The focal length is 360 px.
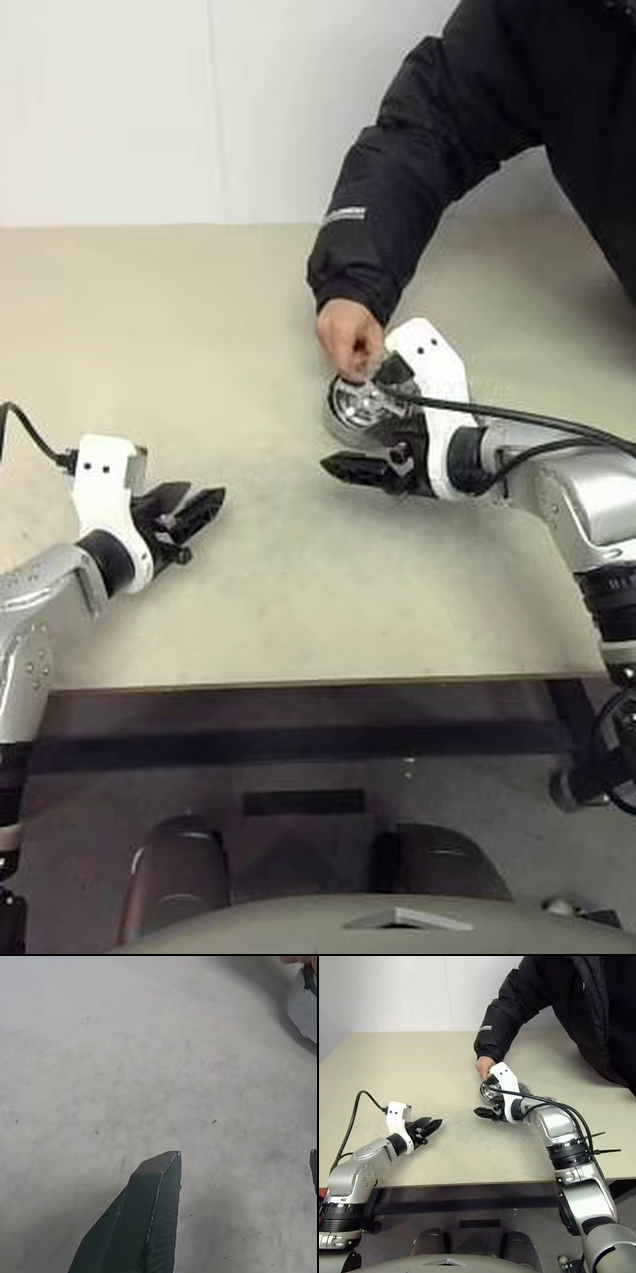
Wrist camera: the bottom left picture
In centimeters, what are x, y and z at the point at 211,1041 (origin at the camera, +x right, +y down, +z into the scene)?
(3.0, -4.0, 19.6)

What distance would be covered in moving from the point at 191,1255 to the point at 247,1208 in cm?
2.8

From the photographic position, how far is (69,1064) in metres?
0.171

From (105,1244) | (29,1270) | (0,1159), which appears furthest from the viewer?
(0,1159)

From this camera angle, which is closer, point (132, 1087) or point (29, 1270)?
point (29, 1270)

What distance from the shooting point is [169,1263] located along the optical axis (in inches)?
3.50

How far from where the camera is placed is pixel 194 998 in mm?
224

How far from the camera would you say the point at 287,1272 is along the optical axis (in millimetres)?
111

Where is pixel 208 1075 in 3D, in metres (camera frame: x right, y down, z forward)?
(0.025, -0.019, 0.176)

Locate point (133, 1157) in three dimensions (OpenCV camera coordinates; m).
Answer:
(-0.009, 0.017, 0.141)

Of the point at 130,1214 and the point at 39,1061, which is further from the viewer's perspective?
the point at 39,1061

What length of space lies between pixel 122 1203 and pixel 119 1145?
0.070 meters

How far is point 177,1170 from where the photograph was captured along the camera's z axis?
0.111 m

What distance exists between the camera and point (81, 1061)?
17.4 cm

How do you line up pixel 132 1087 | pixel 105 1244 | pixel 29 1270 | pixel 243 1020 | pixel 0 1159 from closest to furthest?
pixel 105 1244
pixel 29 1270
pixel 0 1159
pixel 132 1087
pixel 243 1020

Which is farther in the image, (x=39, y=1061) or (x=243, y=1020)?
(x=243, y=1020)

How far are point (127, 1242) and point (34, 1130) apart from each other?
9.0 cm

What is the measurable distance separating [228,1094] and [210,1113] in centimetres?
1.7

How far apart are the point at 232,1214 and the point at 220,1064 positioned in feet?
0.280

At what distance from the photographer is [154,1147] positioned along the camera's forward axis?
5.71 inches

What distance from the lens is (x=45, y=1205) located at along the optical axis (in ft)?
0.399

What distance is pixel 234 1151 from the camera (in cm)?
14.5

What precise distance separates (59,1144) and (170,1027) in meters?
0.095
